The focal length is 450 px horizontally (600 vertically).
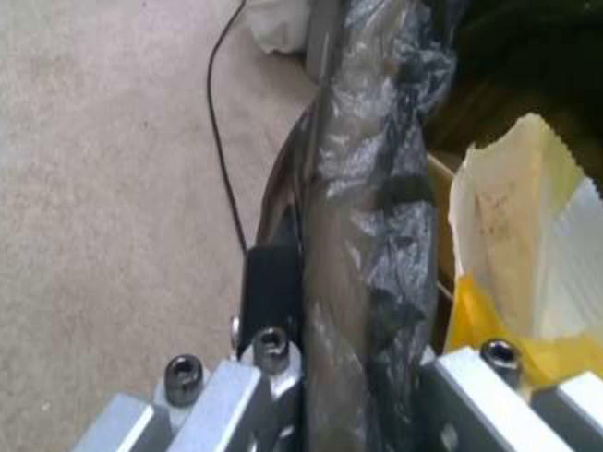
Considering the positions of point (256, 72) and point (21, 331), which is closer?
point (21, 331)

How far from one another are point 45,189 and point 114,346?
22.0 centimetres

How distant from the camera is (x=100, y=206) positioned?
0.608 meters

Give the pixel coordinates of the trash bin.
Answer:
(374,187)

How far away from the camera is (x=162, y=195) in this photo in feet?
2.132

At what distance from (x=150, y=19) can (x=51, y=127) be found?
0.313m

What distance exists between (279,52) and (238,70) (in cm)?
9.4

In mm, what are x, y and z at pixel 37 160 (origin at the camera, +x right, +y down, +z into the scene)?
(-385, -72, 624)

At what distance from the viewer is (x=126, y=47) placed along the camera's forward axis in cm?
82.1

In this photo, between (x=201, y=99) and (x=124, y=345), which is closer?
(x=124, y=345)

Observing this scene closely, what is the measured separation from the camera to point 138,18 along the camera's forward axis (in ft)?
2.883

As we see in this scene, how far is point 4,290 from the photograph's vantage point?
1.669ft

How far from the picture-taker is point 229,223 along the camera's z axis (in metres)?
0.648

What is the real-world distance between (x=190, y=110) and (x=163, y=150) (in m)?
0.097

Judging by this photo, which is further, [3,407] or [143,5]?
[143,5]

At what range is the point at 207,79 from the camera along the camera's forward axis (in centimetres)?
82.6

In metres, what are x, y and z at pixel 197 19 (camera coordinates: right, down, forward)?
(-0.223, -0.327, 0.931)

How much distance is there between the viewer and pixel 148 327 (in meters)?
0.531
